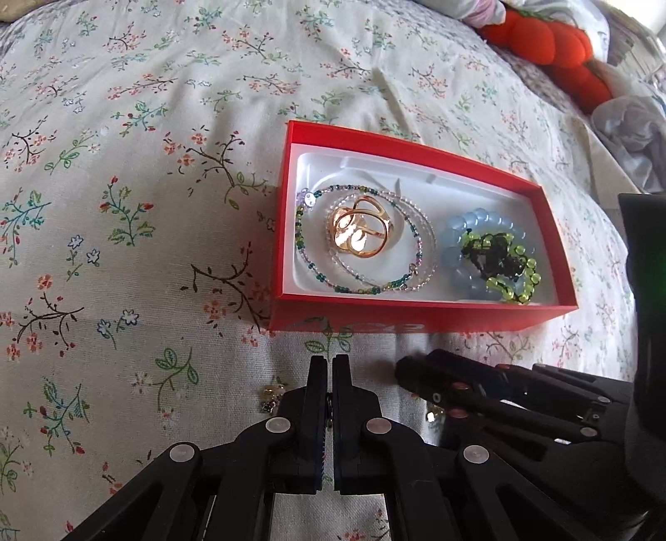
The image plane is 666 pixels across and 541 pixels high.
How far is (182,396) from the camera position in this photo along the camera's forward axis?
0.126 meters

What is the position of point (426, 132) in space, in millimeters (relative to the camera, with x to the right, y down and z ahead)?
(91, -145, 262)

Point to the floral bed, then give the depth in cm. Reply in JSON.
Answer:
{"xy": [125, 250], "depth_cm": 13.9}

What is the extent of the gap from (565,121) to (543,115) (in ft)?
0.195

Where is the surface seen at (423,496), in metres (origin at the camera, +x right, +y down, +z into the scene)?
(0.020, 0.048, 0.052)

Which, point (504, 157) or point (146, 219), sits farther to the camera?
point (504, 157)

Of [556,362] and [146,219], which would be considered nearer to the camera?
[146,219]

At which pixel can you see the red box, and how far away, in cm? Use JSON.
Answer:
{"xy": [416, 318], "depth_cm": 14.1}

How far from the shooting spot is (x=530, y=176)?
0.299 metres

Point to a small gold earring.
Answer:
[272, 395]

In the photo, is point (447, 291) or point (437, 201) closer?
point (447, 291)

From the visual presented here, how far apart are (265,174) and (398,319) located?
122mm

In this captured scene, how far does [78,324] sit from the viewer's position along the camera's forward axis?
0.116 m

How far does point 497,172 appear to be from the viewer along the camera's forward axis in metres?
0.169

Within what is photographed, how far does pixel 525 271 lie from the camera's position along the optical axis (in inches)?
5.97

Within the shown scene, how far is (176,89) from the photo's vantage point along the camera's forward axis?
192 mm

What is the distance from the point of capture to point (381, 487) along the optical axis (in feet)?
0.215

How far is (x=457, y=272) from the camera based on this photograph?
15.2 centimetres

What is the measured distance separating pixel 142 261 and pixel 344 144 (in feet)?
0.418

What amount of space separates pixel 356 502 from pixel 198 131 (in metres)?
0.250
